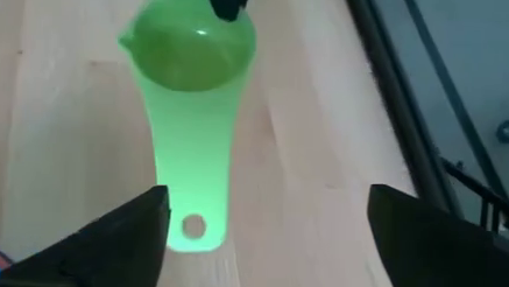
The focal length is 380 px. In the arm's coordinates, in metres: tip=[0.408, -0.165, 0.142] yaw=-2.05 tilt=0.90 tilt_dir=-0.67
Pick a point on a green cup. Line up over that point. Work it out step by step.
Green cup: at (191, 50)
Spot straight below the gripper: (193, 280)
Gap right in the image ~ -0.020 m
Gap up in the image ~ 0.103 m
Image right, in the arm's axes = (cos(yaw), sin(yaw)) = (cos(-2.05), sin(-2.05)) = (-0.461, -0.887)
Image up, in the arm's axes = (-sin(yaw), cos(yaw)) = (0.887, -0.461)
Move = gap right * image right + gap up * image up = -0.020 * (-0.461, -0.887) + 0.103 * (0.887, -0.461) = (0.101, -0.030) m
Target = tip + move = (0.408, -0.165) + (0.101, -0.030) = (0.509, -0.195) m
Distance to move = sqrt(0.101**2 + (-0.030)**2) = 0.105 m
Lined up already (within 0.02 m)? 0.105 >= 0.02, so no
